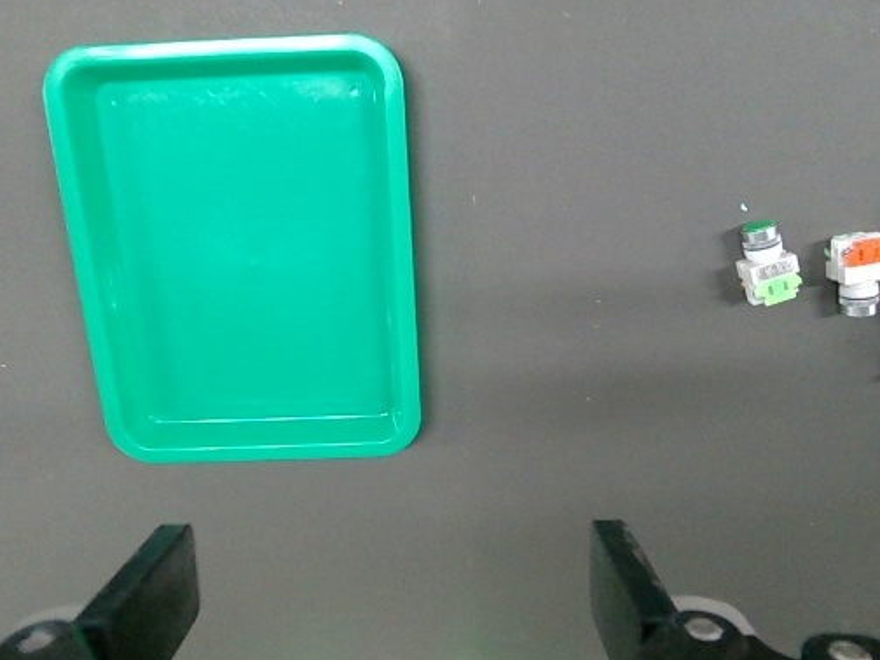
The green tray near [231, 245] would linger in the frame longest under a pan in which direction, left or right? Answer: Left.
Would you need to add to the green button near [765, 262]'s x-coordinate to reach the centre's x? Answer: No.
